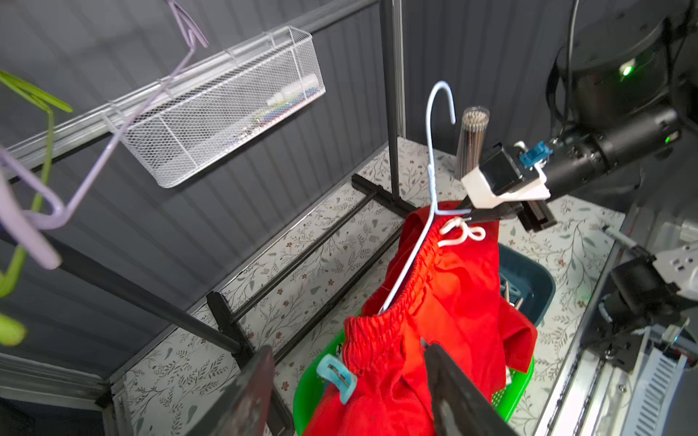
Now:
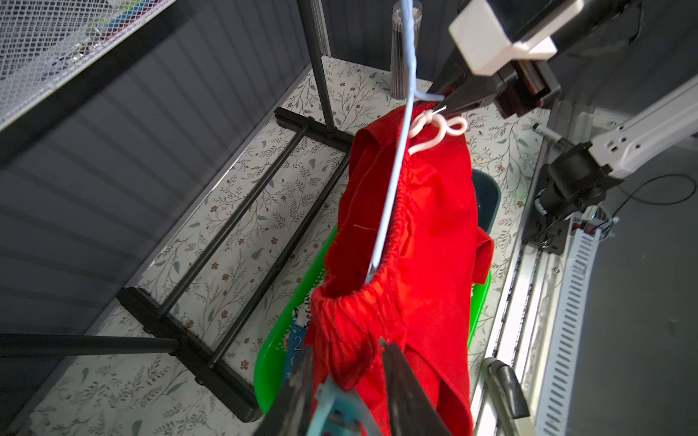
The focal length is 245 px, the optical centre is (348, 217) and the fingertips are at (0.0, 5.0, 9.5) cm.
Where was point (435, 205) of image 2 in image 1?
[460, 290]
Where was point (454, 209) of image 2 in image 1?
[481, 297]
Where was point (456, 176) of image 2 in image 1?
[484, 269]
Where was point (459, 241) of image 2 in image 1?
[484, 323]
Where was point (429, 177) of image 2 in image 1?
[455, 267]
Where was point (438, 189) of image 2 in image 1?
[464, 277]
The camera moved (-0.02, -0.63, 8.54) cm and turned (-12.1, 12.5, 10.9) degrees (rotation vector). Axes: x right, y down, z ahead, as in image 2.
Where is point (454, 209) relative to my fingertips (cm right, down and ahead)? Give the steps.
Match in image 1: (481, 297)
Lens distortion: small
With the camera's turn undone = (481, 297) rotated by (12.1, -12.5, -10.9) degrees = (422, 220)
Parallax in x = 422 - 454 = -32 px
Pixels from centre = 422 - 348 = 74 px
Depth = (focal length × move right - pixels from centre × move ahead) / parallax = (245 × (-0.02) - 74 × 8.54) / (-32) = (-4.9 - 631.96) / (-32) = -636.86 / (-32) = 19.9 cm
Right of the camera = (x - centre x) × depth / focal length = (454 - 348) × 19.9 / 245 = 8.6 cm
Down from the camera = (y - centre y) × depth / focal length = (209 - 217) × 19.9 / 245 = -0.6 cm
Offset = (right, down, depth) - fingertips = (8.6, -0.6, 19.9) - (0.0, 5.0, 9.5) = (8.6, -5.6, 10.4) cm
Would closing now pinch that exact spot? no
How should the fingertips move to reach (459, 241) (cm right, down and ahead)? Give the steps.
Match in image 1: (484, 323)
Lens distortion: small
With the camera's turn undone = (484, 323) rotated by (12.1, -12.5, -10.9) degrees = (426, 241)
Parallax in x = 426 - 459 = -33 px
Pixels from centre = 426 - 348 = 78 px
Depth = (focal length × move right - pixels from centre × move ahead) / parallax = (245 × (-0.02) - 78 × 8.54) / (-33) = (-4.9 - 666.12) / (-33) = -671.02 / (-33) = 20.3 cm
Right of the camera = (x - centre x) × depth / focal length = (459 - 348) × 20.3 / 245 = 9.2 cm
Down from the camera = (y - centre y) × depth / focal length = (241 - 217) × 20.3 / 245 = 2.0 cm
Offset = (right, down, depth) - fingertips = (9.2, 2.0, 20.3) - (0.0, 5.0, 9.5) = (9.2, -3.0, 10.8) cm
Would closing now pinch that exact spot? no
